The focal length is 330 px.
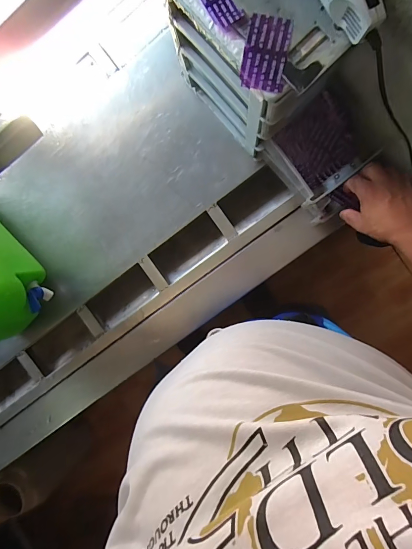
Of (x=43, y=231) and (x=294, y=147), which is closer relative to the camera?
(x=294, y=147)

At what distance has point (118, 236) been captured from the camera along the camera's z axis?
0.676 metres

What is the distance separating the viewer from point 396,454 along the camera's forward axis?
0.529 ft

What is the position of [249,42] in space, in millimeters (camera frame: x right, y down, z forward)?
(50, -267, 381)

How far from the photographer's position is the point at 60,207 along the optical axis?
686 mm

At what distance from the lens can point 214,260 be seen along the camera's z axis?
663 mm

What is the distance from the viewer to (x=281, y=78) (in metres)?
0.378

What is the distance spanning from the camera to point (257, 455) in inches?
8.71

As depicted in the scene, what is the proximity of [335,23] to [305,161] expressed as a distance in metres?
0.207

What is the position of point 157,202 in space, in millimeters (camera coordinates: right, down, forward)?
(-98, -145, 664)

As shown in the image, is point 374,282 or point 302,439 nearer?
point 302,439

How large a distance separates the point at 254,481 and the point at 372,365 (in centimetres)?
16.5

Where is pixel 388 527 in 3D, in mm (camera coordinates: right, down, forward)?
(75, 103, 135)

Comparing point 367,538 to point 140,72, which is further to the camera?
point 140,72

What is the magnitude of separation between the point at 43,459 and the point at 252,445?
106.4 cm

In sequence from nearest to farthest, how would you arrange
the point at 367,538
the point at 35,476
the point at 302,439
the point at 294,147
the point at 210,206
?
1. the point at 367,538
2. the point at 302,439
3. the point at 294,147
4. the point at 210,206
5. the point at 35,476

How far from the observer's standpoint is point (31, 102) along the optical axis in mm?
699

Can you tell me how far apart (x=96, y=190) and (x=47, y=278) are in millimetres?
212

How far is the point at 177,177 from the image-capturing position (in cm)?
64.9

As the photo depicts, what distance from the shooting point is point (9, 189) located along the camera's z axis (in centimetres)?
69.4

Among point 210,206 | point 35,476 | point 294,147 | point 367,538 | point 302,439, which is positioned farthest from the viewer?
point 35,476

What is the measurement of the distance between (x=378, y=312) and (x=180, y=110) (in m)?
0.964
